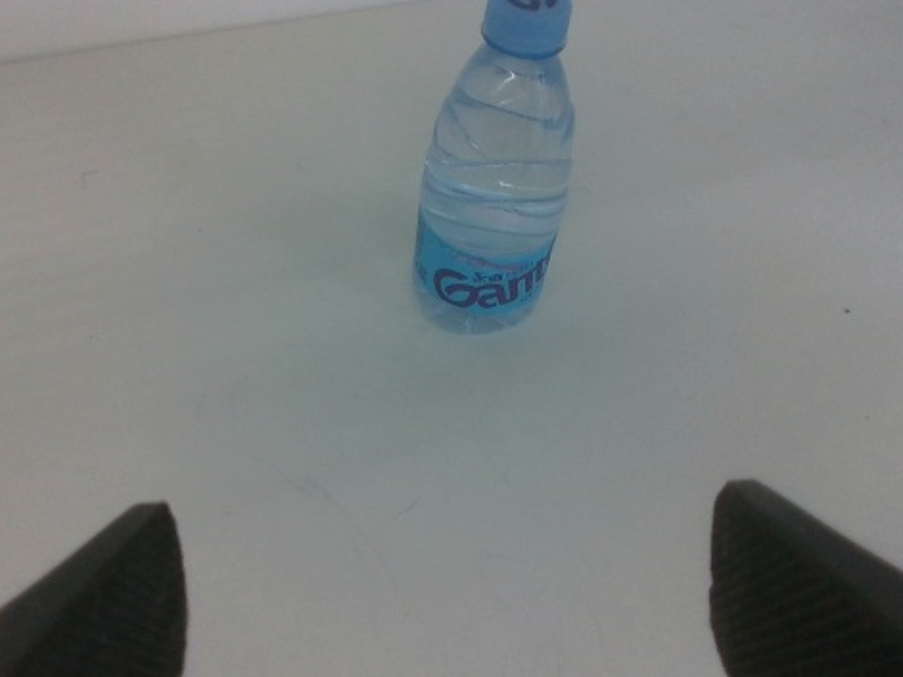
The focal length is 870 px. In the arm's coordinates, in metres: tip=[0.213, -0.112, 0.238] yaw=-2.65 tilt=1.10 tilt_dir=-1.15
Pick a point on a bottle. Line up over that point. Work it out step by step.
Bottle: at (495, 169)
Going straight down, the gripper lands: below the image
Offset right in the image ≈ 0.038 m
Offset up in the image ≈ 0.224 m
Image right, in the arm's axes = (cos(yaw), sin(yaw)) = (cos(-2.65), sin(-2.65)) = (-0.882, -0.472)
Image up, in the arm's axes = (-sin(yaw), cos(yaw)) = (0.472, -0.882)
Move = offset right * image right + offset up * image up = 0.038 * (-0.882, -0.472) + 0.224 * (0.472, -0.882) = (0.072, -0.216) m
New position = tip + move = (0.213, -0.112) + (0.072, -0.216) = (0.285, -0.328) m
Distance to move = sqrt(0.072^2 + (-0.216)^2) = 0.228 m
Lined up before moving (within 0.02 m)? 0.228 >= 0.02, so no
